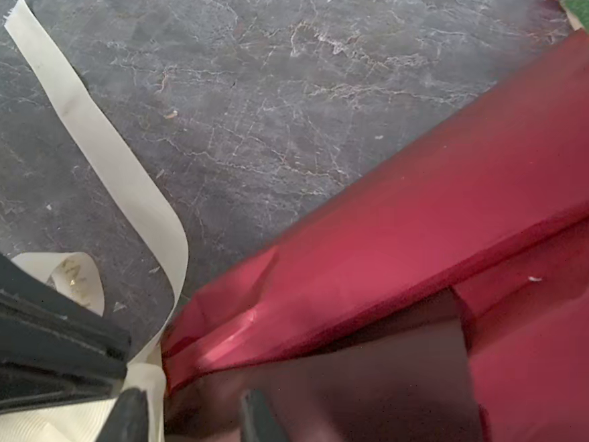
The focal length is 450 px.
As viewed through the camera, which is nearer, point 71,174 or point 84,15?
point 71,174

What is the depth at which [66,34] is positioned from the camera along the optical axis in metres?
0.275

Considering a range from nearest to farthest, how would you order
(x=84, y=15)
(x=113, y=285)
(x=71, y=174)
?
1. (x=113, y=285)
2. (x=71, y=174)
3. (x=84, y=15)

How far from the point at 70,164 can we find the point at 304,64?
0.462 ft

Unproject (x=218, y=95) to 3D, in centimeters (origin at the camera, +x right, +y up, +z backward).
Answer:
(-4.3, 6.6, -24.4)

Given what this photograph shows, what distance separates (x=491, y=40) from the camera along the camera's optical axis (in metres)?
0.249

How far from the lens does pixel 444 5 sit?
0.262 meters

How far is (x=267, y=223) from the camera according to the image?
21.6 cm

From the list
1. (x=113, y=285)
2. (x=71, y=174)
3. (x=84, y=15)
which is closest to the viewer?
(x=113, y=285)

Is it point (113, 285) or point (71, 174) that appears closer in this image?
point (113, 285)

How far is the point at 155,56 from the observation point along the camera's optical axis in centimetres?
26.0

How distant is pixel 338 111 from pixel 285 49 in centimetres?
5.1

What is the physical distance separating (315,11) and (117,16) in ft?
0.436

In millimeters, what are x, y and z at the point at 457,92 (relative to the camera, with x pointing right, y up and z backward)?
(76, 60, -237)

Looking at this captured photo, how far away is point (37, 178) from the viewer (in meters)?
0.229

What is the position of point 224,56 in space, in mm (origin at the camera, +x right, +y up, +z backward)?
(-41, 90, -255)

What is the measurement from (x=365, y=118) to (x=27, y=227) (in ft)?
0.599

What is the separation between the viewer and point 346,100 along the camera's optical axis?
9.36 inches

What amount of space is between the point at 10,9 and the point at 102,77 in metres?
0.120

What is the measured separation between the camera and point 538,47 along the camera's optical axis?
0.802 ft

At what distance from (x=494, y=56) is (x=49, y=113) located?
24.6cm

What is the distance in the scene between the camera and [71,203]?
22.1cm
